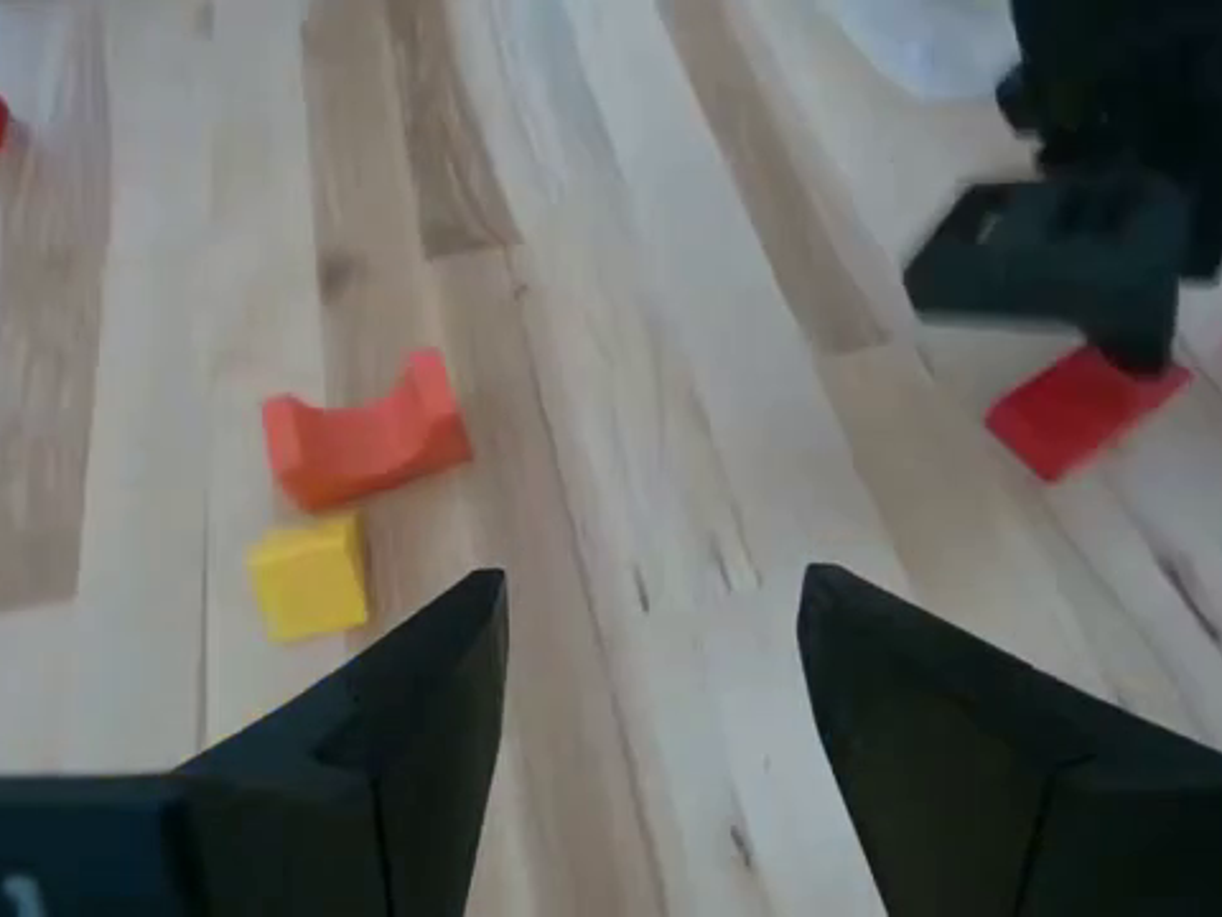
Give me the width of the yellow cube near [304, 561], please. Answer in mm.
About 34 mm
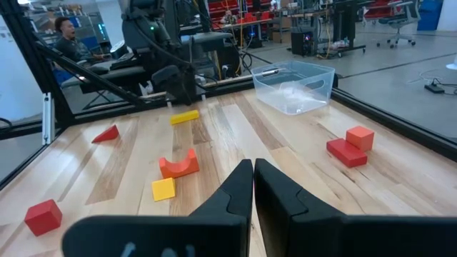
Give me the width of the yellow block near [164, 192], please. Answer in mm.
About 33 mm
